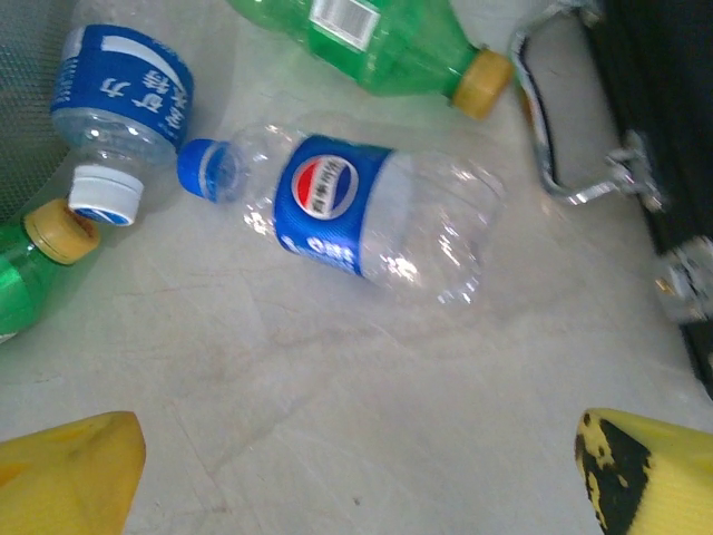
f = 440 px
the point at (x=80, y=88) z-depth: 20 cm
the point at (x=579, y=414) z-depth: 19 cm
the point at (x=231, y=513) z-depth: 21 cm
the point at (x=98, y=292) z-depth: 25 cm
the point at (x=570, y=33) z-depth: 23 cm
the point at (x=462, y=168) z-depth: 17 cm
